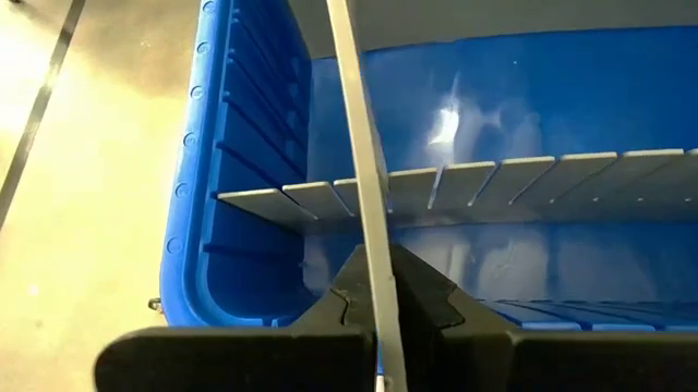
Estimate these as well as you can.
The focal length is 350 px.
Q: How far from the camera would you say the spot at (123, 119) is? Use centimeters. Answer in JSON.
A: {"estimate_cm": 147.7}
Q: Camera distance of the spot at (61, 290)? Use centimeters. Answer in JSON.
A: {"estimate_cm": 133.8}
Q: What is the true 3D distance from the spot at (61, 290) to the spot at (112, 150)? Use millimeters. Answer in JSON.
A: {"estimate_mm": 574}
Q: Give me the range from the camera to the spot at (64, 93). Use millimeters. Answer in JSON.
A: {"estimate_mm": 1563}
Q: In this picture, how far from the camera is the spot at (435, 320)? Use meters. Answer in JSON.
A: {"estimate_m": 0.061}
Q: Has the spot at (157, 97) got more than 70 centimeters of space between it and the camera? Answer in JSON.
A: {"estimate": true}
